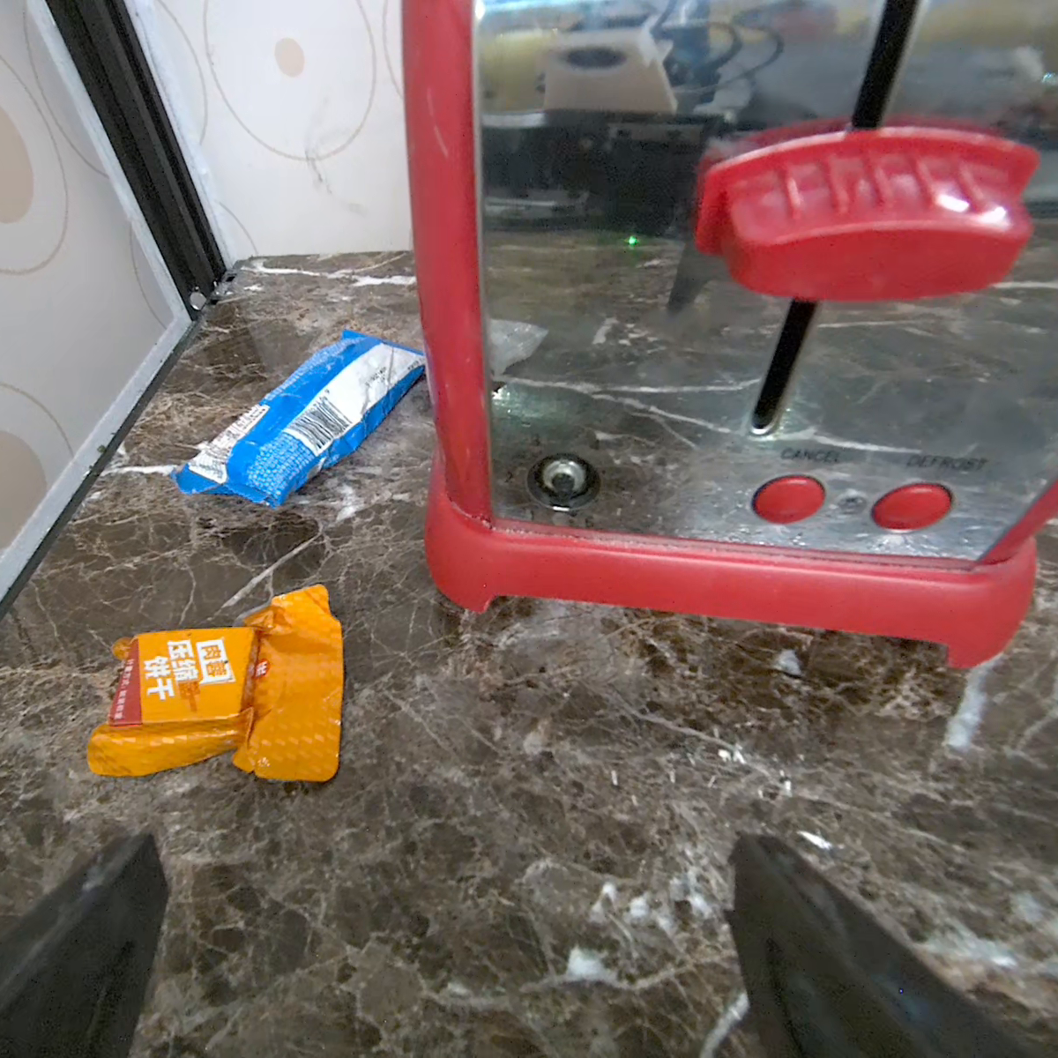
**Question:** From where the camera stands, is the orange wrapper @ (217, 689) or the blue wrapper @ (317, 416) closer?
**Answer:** orange wrapper

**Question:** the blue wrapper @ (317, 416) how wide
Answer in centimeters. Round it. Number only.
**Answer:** 4

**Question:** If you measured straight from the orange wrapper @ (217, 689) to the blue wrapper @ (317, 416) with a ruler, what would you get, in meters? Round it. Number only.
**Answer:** 0.12

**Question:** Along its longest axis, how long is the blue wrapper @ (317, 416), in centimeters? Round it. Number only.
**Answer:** 11

